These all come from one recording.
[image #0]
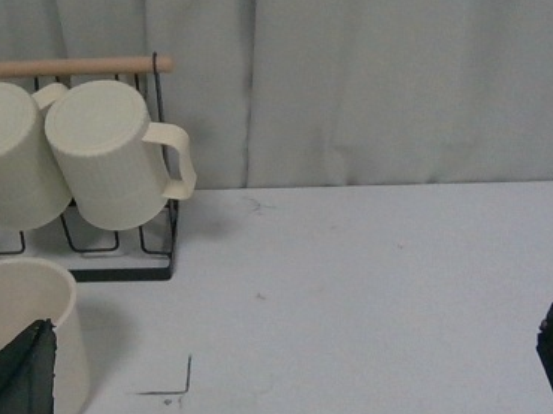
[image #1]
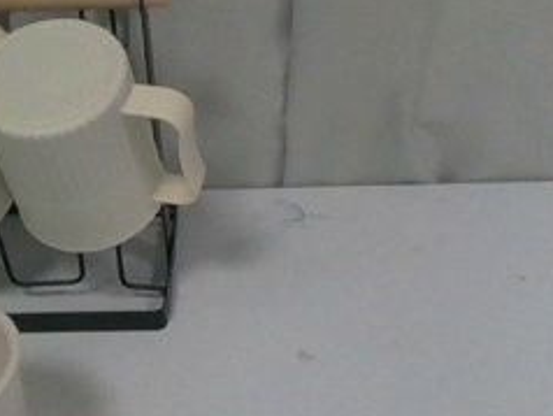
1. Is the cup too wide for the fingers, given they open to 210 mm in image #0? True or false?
false
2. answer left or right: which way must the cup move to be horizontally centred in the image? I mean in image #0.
right
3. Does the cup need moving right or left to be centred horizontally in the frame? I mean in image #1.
right
